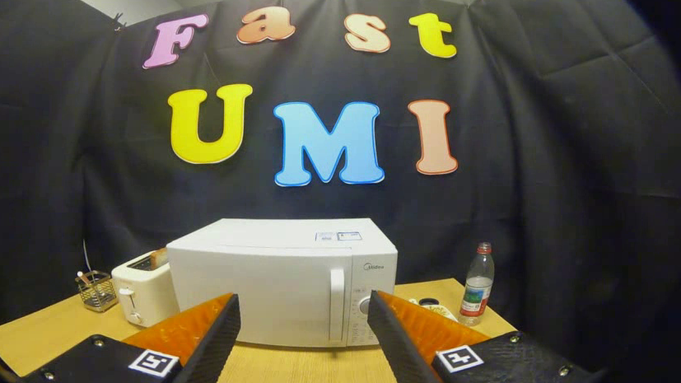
[request] Let me check the distance from the white toaster at pixel (144,288) to the red cap at pixel (485,248). Answer in centimeters. Round it. Don't use digits.
[reply] sixty-seven centimetres
[request] Say whether the white microwave at pixel (283,281) sits closer to the lens than the red cap at pixel (485,248) does. Return a boolean.
[reply] true
[request] Based on this photo, what's the distance between the white microwave at pixel (283,281) and pixel (478,91), in centimeters? Round it. Don't use digits.
[reply] ninety-two centimetres
[request] If you stretched a string from pixel (506,211) straight to pixel (492,152), how long would it be, in centimeters? Round it. Don't use digits.
[reply] twenty-three centimetres
[request] How far is the white toaster at pixel (144,288) from me, looking through this camera, in centimeters? Round it. Don't use digits.
[reply] thirty-nine centimetres
[request] In this picture, how far from the camera is pixel (180,259), in centimeters? Round it. Don't use digits.
[reply] thirty-eight centimetres
